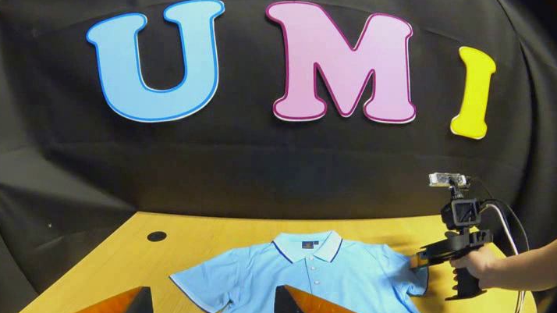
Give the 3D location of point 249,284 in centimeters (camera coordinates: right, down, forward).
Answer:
(-4.3, 26.9, 41.3)

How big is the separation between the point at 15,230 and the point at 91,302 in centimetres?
44.1

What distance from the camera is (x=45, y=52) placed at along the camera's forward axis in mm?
406

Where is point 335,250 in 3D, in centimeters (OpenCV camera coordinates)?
(14.0, 23.4, 53.0)

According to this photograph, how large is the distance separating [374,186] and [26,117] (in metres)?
1.011

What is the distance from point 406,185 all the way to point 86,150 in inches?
34.41

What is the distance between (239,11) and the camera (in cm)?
45.7

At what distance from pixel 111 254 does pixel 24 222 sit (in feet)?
1.141

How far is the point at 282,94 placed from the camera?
0.524 meters

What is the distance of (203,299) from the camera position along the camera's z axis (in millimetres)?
363

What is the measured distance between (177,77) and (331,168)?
1.375 ft

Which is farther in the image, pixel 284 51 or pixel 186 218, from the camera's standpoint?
pixel 186 218

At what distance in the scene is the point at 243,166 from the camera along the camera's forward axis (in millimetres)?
587

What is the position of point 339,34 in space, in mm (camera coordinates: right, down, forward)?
(152, -303, 488)

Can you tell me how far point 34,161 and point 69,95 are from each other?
25.7 centimetres

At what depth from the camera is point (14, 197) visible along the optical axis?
40.2 cm

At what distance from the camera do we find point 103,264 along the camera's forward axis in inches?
15.94

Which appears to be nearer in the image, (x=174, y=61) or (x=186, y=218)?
(x=174, y=61)

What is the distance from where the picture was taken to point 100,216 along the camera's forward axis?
0.601m

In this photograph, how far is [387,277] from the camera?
43.3 cm
